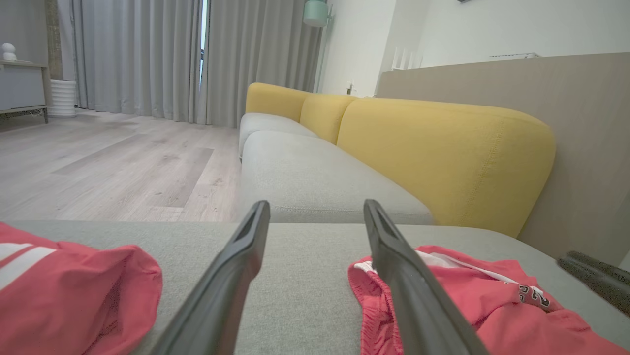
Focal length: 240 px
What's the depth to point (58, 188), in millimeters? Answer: 1067mm
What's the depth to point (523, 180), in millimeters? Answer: 705mm
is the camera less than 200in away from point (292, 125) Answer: yes
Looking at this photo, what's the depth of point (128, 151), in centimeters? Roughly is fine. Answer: 171cm
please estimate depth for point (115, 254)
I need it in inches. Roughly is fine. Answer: 6in
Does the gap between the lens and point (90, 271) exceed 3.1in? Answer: yes
